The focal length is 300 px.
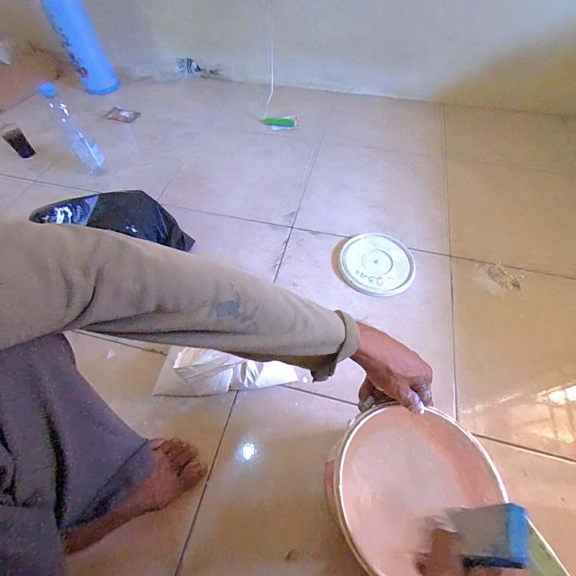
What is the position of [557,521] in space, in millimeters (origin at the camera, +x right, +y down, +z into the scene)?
(430, 373, 472)

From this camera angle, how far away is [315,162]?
0.94 meters

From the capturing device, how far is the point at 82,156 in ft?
2.98

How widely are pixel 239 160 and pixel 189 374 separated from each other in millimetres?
763

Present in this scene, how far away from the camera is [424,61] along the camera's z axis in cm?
110.4

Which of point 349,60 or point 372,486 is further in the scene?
point 349,60

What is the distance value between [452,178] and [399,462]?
0.77 m

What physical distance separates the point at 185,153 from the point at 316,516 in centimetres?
104.7

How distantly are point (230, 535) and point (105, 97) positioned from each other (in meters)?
1.57

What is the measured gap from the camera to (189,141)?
1.02m

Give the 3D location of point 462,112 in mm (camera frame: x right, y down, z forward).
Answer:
(567, -569, 961)

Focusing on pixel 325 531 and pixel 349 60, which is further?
pixel 349 60

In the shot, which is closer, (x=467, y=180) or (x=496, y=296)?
(x=496, y=296)

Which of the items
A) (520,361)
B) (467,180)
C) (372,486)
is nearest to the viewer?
(372,486)

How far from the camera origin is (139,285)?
210 millimetres

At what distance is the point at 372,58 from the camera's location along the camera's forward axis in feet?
3.57

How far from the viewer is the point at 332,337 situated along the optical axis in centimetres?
27.5

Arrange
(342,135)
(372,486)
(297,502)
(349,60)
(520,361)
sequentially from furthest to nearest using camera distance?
1. (349,60)
2. (342,135)
3. (520,361)
4. (297,502)
5. (372,486)

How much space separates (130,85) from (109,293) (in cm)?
142.7

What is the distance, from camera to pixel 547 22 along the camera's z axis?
3.713 ft

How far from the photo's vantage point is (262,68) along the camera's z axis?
44.39 inches

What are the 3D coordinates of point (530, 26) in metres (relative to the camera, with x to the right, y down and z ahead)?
(0.918, -0.993, 1.120)

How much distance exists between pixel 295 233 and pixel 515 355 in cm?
55.8
